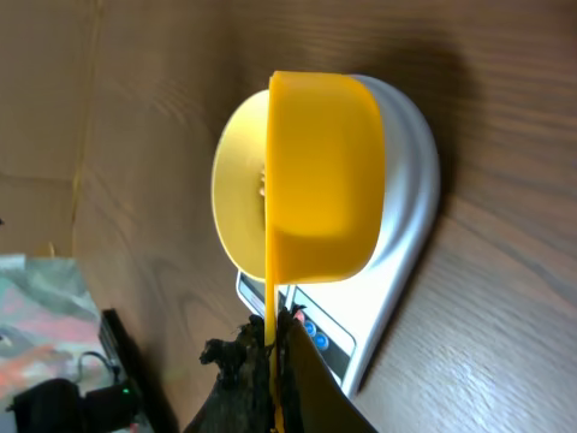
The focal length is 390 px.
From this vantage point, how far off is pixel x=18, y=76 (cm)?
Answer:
It's roughly 76.6 centimeters from the lens.
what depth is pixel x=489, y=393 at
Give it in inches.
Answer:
About 8.8 inches from the camera.
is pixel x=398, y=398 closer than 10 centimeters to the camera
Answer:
Nope
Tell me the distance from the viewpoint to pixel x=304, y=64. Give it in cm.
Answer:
About 33.6 centimeters from the camera.
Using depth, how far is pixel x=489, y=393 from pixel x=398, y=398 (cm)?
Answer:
About 6.1 centimeters apart.
